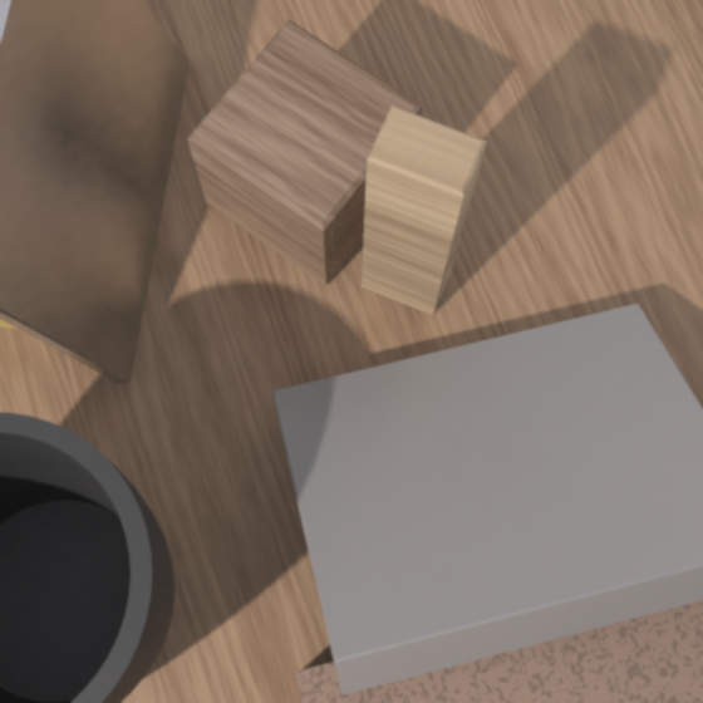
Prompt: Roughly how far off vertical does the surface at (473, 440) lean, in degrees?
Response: Roughly 62 deg

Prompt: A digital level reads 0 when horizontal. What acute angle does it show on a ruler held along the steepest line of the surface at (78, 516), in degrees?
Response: Roughly 0 deg

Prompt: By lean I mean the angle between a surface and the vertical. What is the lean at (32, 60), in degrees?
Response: Roughly 18 deg

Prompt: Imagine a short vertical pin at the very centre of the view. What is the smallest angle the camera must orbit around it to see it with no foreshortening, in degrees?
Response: Roughly 74 deg

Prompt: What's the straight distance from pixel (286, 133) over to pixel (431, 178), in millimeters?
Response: Roughly 57 millimetres

